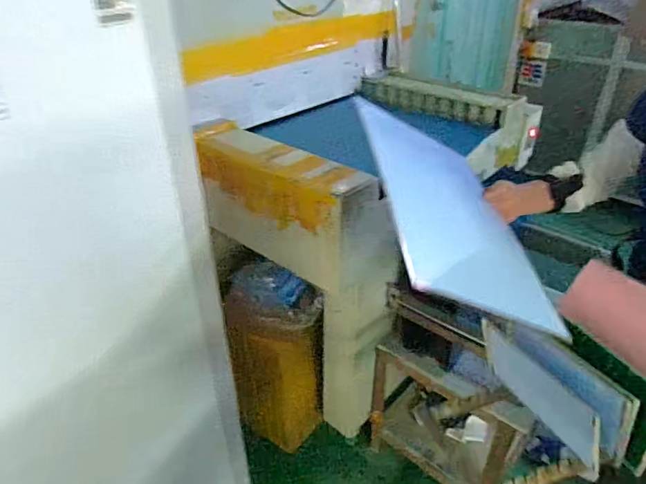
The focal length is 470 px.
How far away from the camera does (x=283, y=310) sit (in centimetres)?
138.1

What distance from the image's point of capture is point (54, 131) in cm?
56.4

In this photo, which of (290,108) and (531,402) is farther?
(290,108)

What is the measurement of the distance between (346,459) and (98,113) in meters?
1.337

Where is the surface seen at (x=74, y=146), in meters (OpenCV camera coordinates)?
(-0.314, -0.121, 0.591)

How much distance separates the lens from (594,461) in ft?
2.165

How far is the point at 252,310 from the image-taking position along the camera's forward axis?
141.0 cm

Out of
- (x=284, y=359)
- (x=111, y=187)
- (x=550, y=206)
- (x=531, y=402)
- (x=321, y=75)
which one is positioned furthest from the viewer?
(x=321, y=75)

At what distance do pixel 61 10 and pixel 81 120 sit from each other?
0.125 m

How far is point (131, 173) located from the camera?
0.662m

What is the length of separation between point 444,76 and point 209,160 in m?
1.423

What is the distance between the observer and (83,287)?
0.695 meters

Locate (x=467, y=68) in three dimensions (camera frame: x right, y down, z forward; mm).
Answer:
(735, -882, 2373)

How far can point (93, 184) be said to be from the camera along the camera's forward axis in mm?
637

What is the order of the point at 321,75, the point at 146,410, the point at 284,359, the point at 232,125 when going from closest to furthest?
the point at 146,410
the point at 232,125
the point at 284,359
the point at 321,75

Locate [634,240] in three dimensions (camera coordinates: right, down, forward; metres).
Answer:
(0.681, -0.004, 1.023)

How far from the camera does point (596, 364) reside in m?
0.694

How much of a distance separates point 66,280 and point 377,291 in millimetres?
847

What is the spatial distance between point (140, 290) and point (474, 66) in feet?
7.380

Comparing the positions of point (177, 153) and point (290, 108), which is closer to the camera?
point (177, 153)

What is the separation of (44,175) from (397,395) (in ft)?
3.998

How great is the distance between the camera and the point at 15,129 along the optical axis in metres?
0.530
